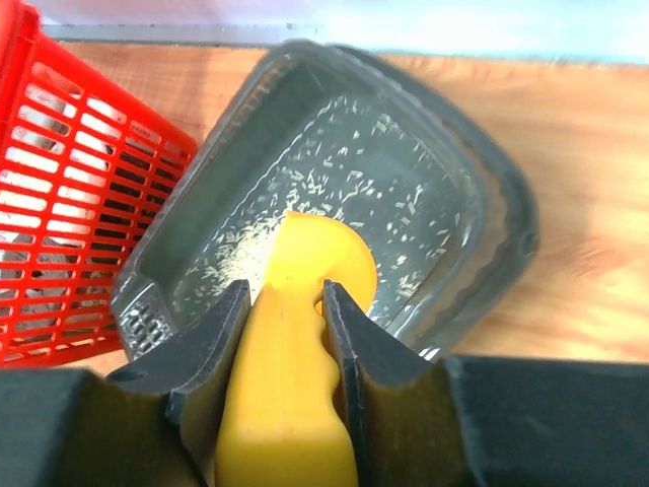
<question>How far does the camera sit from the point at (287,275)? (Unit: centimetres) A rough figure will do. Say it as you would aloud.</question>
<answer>sixteen centimetres</answer>
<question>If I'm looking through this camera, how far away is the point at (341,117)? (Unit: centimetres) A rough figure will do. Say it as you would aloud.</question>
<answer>forty-two centimetres</answer>
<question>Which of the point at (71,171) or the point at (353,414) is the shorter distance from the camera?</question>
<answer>the point at (353,414)</answer>
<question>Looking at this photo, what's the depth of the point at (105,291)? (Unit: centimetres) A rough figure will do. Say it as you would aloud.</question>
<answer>forty-three centimetres</answer>
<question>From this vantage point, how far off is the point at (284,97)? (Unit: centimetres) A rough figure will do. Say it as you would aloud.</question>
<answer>thirty-eight centimetres</answer>
